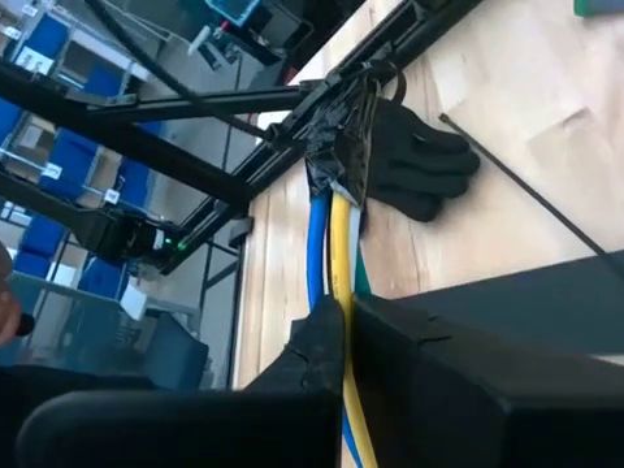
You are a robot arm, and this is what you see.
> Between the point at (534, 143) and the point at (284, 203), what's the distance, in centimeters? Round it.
~31 centimeters
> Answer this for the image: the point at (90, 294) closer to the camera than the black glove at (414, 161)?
No
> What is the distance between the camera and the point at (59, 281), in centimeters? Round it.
~308 centimeters
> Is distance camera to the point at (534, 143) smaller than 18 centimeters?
No
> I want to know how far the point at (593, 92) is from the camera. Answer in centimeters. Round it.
~26 centimeters
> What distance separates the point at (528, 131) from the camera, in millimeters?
~290 millimeters
